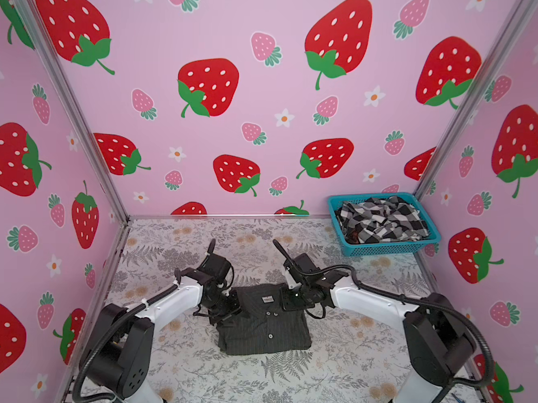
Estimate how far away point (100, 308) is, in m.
0.997
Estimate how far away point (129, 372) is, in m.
0.449
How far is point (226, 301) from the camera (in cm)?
78.7
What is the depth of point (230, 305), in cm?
78.7
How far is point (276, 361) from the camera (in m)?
0.864
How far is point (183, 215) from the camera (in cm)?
126.2
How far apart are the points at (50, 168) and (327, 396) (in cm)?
98.7
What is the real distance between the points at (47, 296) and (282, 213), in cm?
88.1
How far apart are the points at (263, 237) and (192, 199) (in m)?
0.330
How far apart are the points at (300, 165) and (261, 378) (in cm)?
73.2
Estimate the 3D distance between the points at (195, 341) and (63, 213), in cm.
54.8
